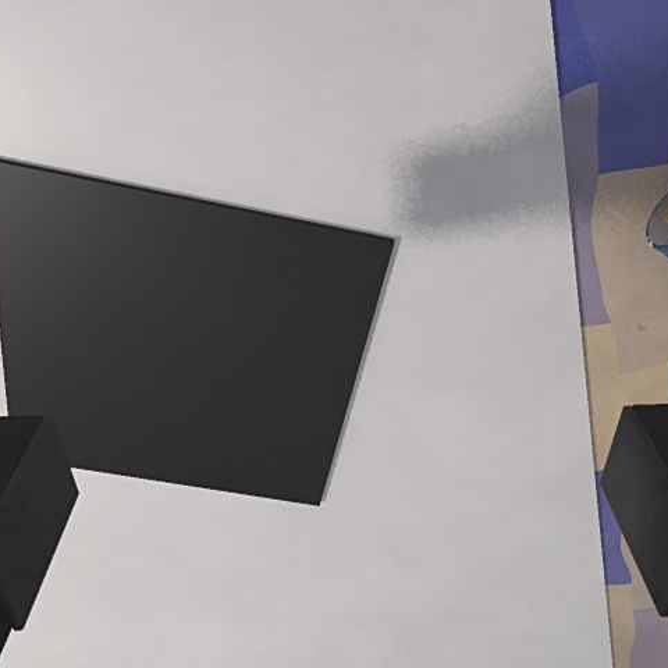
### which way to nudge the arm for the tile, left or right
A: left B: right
A

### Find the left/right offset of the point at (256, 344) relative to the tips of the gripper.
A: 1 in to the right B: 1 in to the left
B

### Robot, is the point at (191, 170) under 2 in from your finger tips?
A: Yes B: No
B

